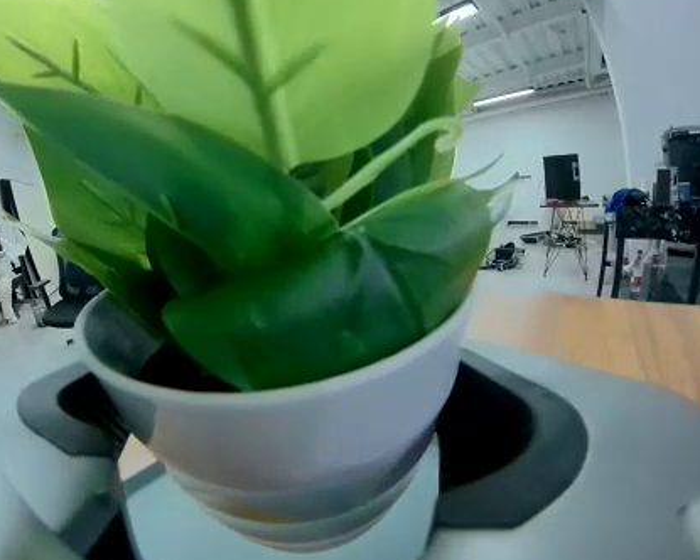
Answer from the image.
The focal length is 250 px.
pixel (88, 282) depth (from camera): 1.44 metres
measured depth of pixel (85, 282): 1.41 metres
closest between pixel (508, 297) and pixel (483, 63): Pixel (508, 297)
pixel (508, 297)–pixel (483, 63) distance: 3.58 metres
